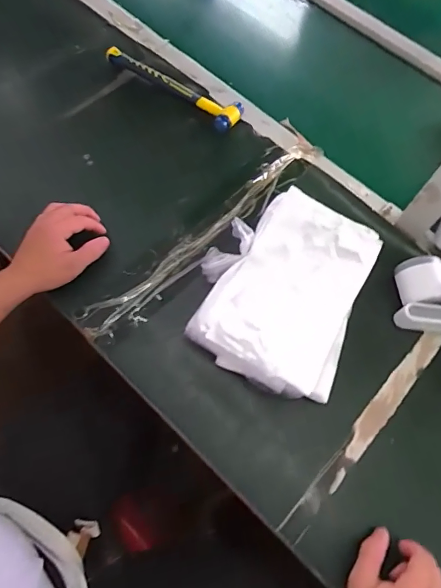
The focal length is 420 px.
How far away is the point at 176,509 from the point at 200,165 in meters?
0.823

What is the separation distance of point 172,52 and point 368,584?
2.656 feet

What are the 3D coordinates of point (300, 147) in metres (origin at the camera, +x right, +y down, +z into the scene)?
(0.126, -0.231, 0.668)

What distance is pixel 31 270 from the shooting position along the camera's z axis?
0.515 m

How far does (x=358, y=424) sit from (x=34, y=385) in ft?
1.789

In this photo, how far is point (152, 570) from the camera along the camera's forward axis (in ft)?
2.241

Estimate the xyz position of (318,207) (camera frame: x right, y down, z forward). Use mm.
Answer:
(126, -111, 544)

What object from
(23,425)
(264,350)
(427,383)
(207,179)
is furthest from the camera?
(23,425)

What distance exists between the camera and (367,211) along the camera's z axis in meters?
0.616

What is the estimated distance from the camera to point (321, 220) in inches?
21.19

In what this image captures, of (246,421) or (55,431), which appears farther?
(55,431)

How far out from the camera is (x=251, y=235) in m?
0.534

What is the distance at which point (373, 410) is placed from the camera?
0.513 m

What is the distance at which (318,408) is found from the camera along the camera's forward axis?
0.503 metres

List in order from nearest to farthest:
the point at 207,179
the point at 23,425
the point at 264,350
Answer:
the point at 264,350 < the point at 207,179 < the point at 23,425

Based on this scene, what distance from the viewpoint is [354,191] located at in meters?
0.641

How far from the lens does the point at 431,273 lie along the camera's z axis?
525mm

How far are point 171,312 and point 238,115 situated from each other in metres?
0.337

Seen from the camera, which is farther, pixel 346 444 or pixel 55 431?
pixel 55 431

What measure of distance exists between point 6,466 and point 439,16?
1.986 meters

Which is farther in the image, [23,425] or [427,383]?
[23,425]

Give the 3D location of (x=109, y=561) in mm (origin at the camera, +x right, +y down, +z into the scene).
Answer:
(-139, 337, 535)

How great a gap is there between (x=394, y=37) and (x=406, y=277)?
543 millimetres
